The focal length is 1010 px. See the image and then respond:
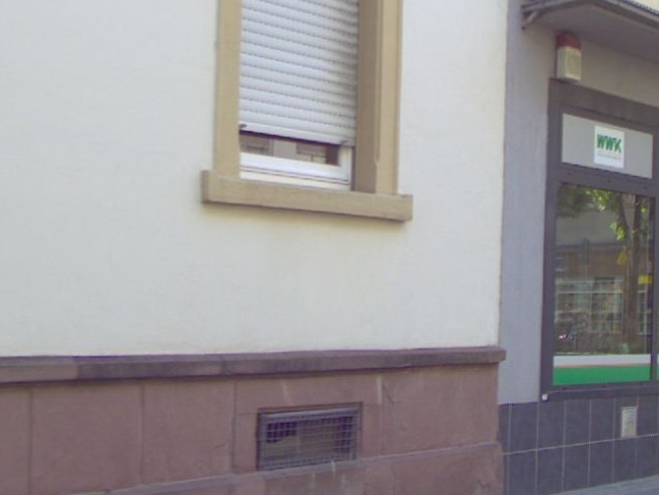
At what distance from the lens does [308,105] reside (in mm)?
5857

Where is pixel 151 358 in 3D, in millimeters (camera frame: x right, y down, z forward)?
(-859, 513, 4799)

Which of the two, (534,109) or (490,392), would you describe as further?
(534,109)

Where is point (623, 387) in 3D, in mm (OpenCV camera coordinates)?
(2244, 1038, 7853)

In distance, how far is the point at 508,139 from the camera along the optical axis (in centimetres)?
695

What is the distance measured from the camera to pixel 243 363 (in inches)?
204

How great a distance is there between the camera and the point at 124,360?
471 cm

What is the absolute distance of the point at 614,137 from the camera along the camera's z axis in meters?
7.87

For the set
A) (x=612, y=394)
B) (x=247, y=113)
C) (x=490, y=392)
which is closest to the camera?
(x=247, y=113)

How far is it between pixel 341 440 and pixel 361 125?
181cm

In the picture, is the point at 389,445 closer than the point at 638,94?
Yes

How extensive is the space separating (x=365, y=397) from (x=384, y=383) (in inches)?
6.9

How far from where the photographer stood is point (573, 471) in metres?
7.39

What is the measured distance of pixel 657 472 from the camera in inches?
320

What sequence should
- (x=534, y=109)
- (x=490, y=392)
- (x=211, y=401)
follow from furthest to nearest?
1. (x=534, y=109)
2. (x=490, y=392)
3. (x=211, y=401)

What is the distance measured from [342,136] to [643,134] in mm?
3144

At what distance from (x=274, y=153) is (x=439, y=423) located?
1919 mm

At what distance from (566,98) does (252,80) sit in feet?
9.24

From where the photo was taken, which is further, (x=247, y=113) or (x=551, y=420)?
(x=551, y=420)

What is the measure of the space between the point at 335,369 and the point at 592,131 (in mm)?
3089

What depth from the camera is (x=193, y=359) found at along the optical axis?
495 cm

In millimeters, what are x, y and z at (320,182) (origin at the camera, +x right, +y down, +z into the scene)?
(-59, -362, 5951)

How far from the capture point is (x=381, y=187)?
19.8ft
